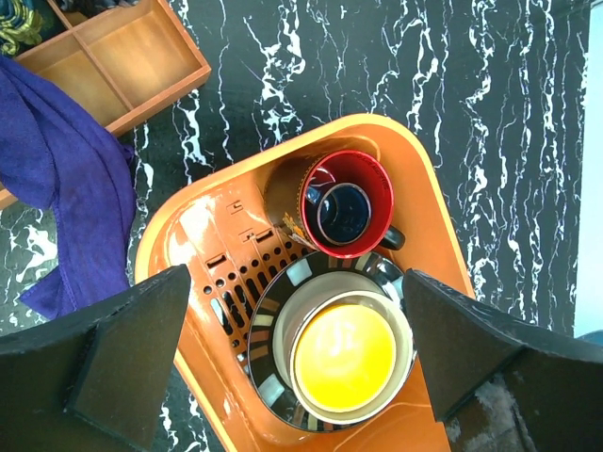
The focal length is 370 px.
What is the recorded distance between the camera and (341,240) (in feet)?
1.247

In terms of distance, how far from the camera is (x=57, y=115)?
12.46 inches

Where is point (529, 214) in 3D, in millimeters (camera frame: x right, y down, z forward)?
(402, -27, 645)

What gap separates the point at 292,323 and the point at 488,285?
15.70 inches

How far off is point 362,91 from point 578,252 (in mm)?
549

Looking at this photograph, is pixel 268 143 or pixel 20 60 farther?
pixel 268 143

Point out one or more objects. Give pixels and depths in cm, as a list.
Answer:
- bin (424,180): 35.1 cm
- brown compartment tray (123,66): 38.6 cm
- purple cloth (57,188): 33.8 cm

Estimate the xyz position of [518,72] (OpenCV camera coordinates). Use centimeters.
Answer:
(35.9, -26.2, 60.4)

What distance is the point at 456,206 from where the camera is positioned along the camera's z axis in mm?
580

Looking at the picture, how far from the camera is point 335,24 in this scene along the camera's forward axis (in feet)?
1.563

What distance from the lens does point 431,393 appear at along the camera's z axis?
118 millimetres

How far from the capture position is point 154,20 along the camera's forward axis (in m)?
0.393

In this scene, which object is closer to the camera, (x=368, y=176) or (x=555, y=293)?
(x=368, y=176)

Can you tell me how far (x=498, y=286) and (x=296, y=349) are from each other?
1.437ft

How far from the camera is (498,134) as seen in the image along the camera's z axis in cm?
60.0

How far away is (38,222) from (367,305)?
35.2 centimetres

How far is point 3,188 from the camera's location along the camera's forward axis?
33.9 cm
